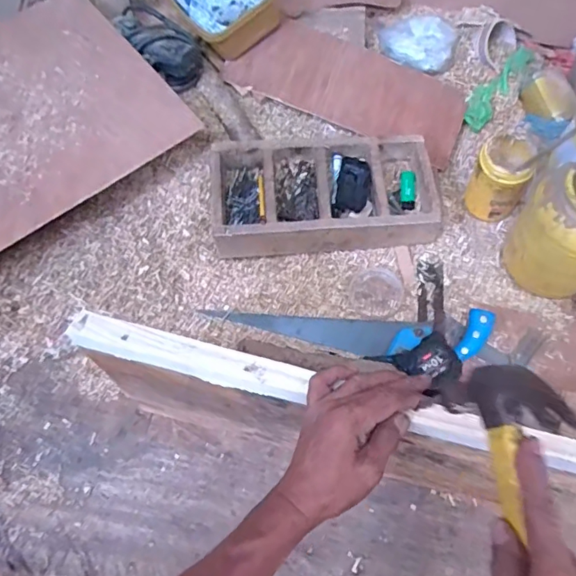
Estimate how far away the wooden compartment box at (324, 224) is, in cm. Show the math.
Edge pixels: (209, 201), (438, 188)
True size ≈ 39.3 cm
Size in pixels = √((438 − 209)² + (201 − 188)²) = 229 px
Focal length ≈ 480 px
Depth = focal length × true size ÷ size in pixels = 480 × 39.3 ÷ 229 = 82.4 cm
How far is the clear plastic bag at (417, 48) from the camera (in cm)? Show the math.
Edge pixels: (378, 43), (456, 43)
True size ≈ 15.8 cm
Size in pixels = 456 − 378 = 78 px
Depth = focal length × true size ÷ size in pixels = 480 × 15.8 ÷ 78 = 97.2 cm
